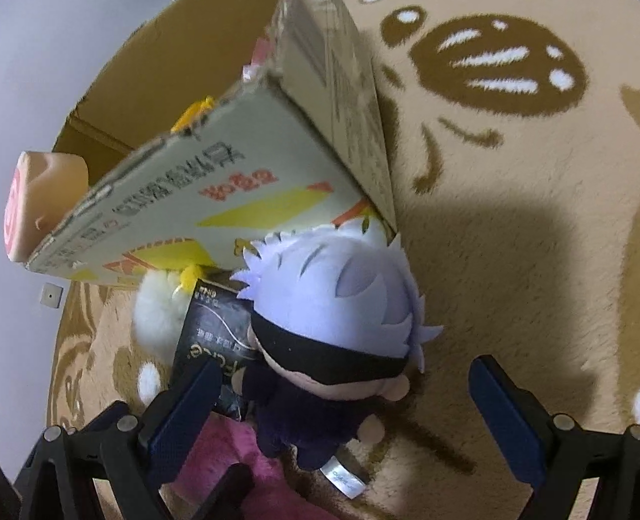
Query: Which is nearer to the camera, would you say: point (415, 77) or point (394, 384)?
Result: Out of point (415, 77) and point (394, 384), closest to the camera is point (394, 384).
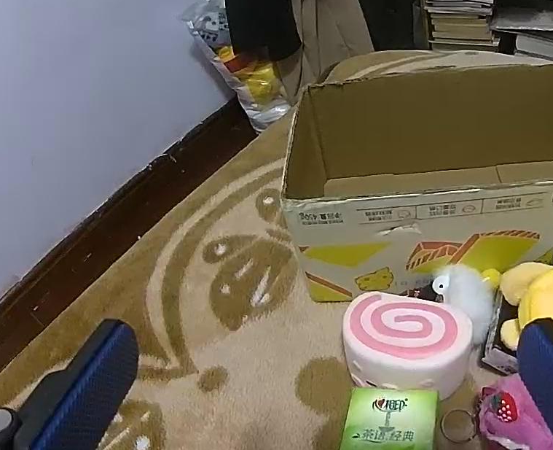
Query: Which is nearer to the camera, would you say: point (96, 152) or point (367, 403)?
Result: Out of point (96, 152) and point (367, 403), closest to the camera is point (367, 403).
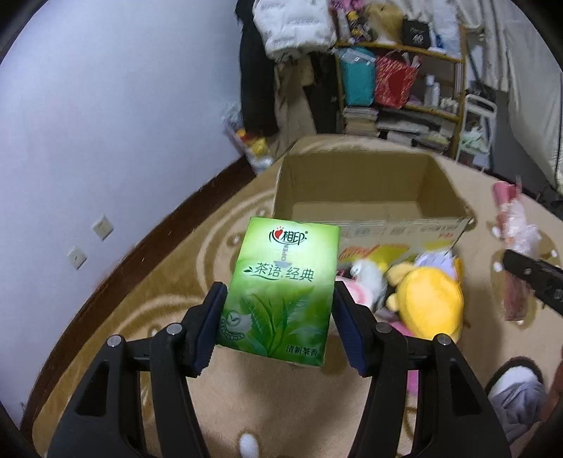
Query: Which is nearer to the camera, would you say: point (176, 309) or point (404, 269)?
Result: Out of point (176, 309) and point (404, 269), closest to the camera is point (404, 269).
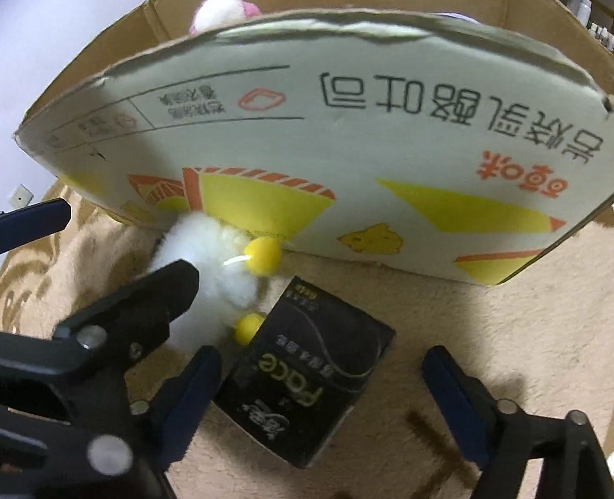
Query: Which is nearer to the camera, would you say: point (345, 355) or point (143, 247)?
Result: Out of point (345, 355) and point (143, 247), closest to the camera is point (345, 355).
